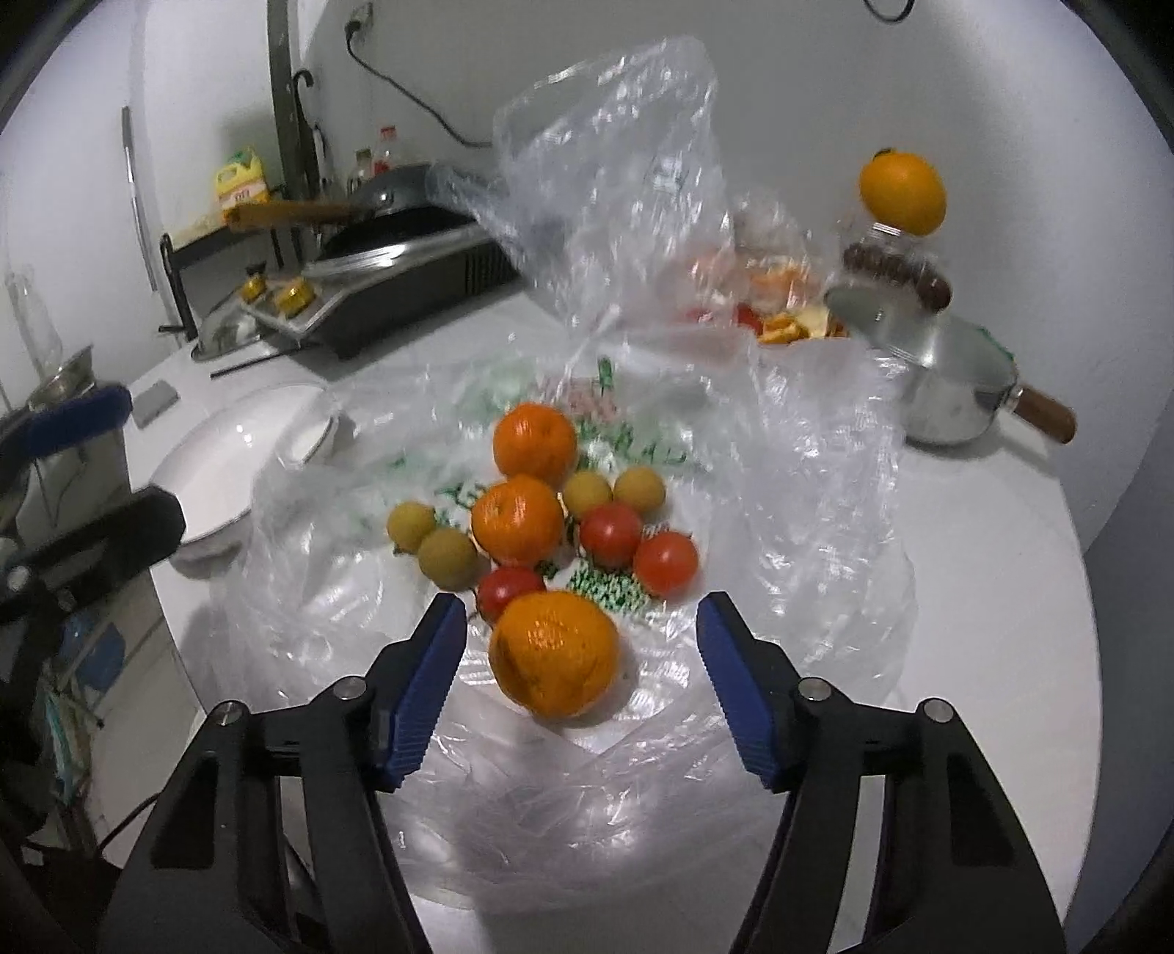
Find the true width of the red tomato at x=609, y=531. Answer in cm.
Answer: My estimate is 2.7 centimeters.
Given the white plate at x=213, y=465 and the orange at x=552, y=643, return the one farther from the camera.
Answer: The white plate, it's more distant.
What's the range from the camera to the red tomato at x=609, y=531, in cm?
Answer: It's 19.3 centimeters away.
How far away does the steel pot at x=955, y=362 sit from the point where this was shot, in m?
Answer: Depth: 0.230 meters.
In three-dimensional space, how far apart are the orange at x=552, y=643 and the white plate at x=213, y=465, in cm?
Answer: They're about 32.5 centimeters apart.
